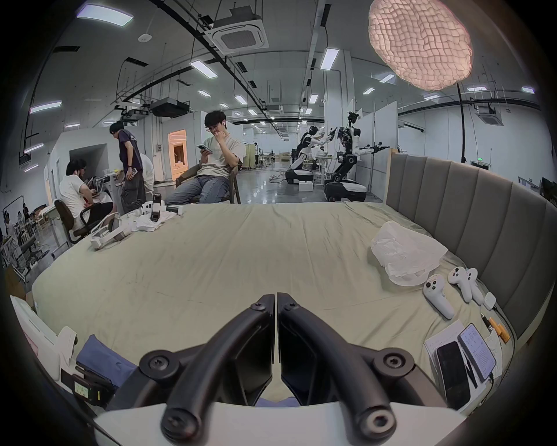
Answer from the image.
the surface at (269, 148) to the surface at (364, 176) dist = 464.2 centimetres
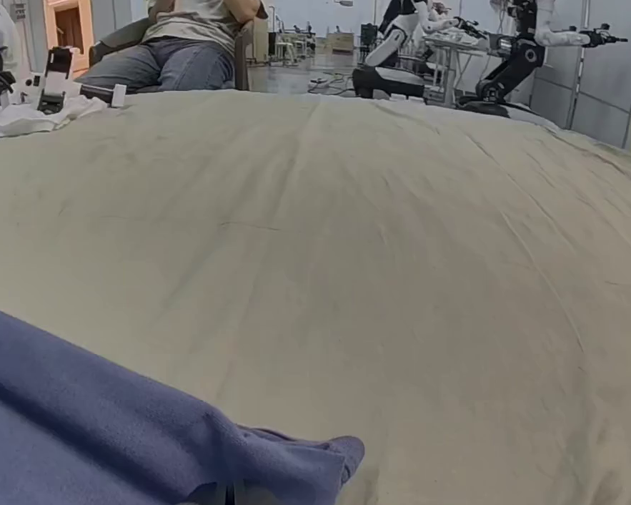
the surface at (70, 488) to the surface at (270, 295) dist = 14.2 centimetres
